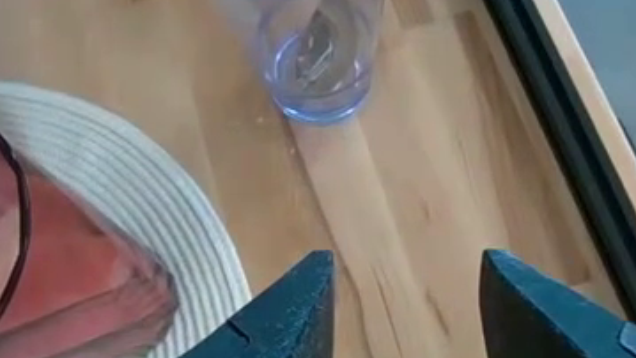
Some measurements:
I want to know how far the surface at 541,348 is from the camera.
0.076 metres
Camera-to-surface at 454,18 range?
0.347 metres
Out of the surface at 314,48 and the surface at 390,89, which is closer in?
The surface at 314,48
I'd like the distance from the camera to the surface at 635,348.
0.064 metres
Is the surface at 560,346 less than 0.12 metres away from where the picture was taken?
Yes
